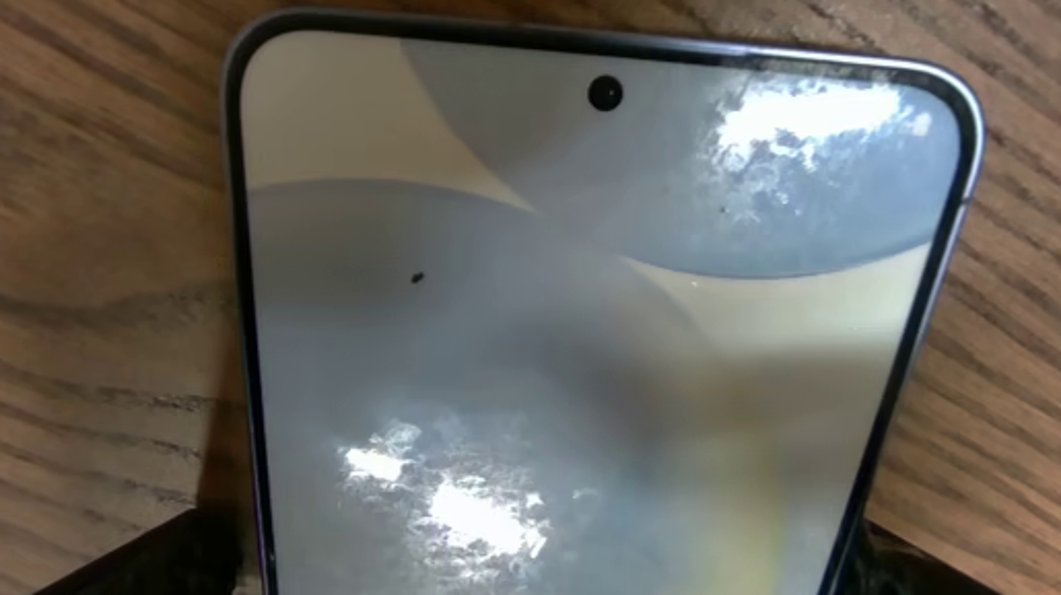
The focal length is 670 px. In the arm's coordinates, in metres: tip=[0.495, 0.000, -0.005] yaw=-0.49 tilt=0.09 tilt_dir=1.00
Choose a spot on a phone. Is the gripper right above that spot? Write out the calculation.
Phone: pixel (594, 235)
Where the gripper would land: (526, 546)
Error right in the picture ≈ 0.006 m
Error up in the picture ≈ 0.048 m
Picture right, in the arm's axes = (cos(yaw), sin(yaw)) = (cos(-0.49), sin(-0.49)) = (0.882, -0.471)
Picture up, in the arm's axes = (-sin(yaw), cos(yaw)) = (0.471, 0.882)
Move = error right × picture right + error up × picture up = 0.006 × (0.882, -0.471) + 0.048 × (0.471, 0.882) = (0.028, 0.040) m
New position = tip + move = (0.495, 0.000) + (0.028, 0.040) = (0.523, 0.040) m
Length of the move = √(0.028² + 0.040²) = 0.049 m
Lined up (within 0.02 m)? 0.049 ≥ 0.02, so no
